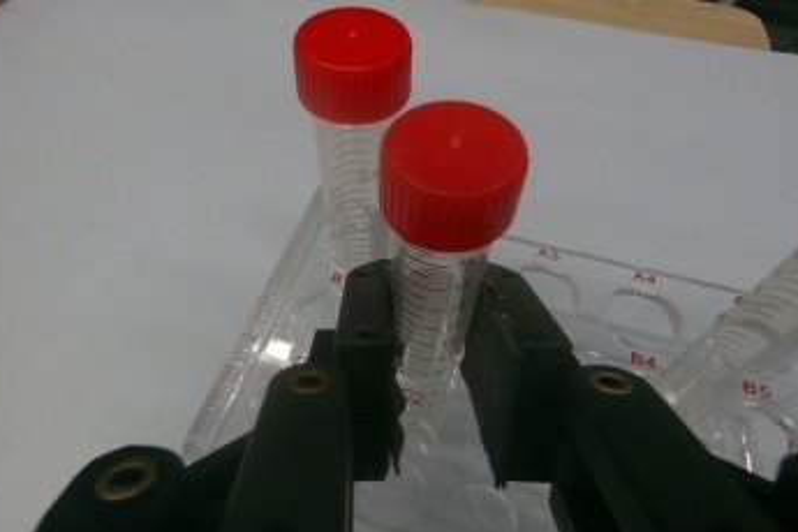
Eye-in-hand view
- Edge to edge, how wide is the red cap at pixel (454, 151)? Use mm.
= 16
